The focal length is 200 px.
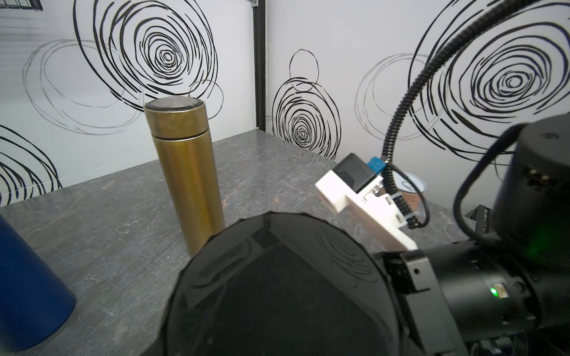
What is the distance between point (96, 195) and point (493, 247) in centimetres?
63.0

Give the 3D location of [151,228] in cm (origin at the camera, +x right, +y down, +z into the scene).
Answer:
(-24.2, 8.3, 36.7)

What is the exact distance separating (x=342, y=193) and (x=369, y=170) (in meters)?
0.030

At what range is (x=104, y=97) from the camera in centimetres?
48.7

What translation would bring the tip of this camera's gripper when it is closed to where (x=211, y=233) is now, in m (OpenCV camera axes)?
(-0.108, 0.024, 0.204)

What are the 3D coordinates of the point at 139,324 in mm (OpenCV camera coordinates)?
(-177, 166, 244)

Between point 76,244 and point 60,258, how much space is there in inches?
0.99

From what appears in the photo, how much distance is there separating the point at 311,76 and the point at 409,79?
10.97 inches

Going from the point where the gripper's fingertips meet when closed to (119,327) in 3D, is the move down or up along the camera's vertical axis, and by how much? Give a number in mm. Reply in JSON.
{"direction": "down", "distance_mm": 116}

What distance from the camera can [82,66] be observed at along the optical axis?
443mm

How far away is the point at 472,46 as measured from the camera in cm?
37.2

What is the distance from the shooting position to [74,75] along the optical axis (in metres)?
0.439

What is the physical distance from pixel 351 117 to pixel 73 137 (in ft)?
2.329

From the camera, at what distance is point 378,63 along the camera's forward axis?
48.9 centimetres

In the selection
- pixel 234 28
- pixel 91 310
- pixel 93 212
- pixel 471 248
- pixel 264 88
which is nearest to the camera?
pixel 471 248

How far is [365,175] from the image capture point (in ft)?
0.557

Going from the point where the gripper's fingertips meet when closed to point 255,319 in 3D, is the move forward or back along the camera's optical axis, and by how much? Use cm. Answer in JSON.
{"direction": "back", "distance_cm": 4.3}

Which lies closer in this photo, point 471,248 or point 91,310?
point 471,248

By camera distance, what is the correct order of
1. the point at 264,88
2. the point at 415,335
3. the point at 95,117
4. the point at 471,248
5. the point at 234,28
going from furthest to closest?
1. the point at 264,88
2. the point at 234,28
3. the point at 95,117
4. the point at 471,248
5. the point at 415,335

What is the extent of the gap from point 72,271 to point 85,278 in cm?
2.9

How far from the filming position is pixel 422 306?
0.108 meters

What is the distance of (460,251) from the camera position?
14.0 cm

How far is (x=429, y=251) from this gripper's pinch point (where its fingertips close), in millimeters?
122

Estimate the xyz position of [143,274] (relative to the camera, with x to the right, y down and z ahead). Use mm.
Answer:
(-207, 131, 295)

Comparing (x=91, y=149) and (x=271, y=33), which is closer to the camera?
(x=91, y=149)

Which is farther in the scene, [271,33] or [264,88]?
[264,88]

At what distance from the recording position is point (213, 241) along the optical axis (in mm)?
70
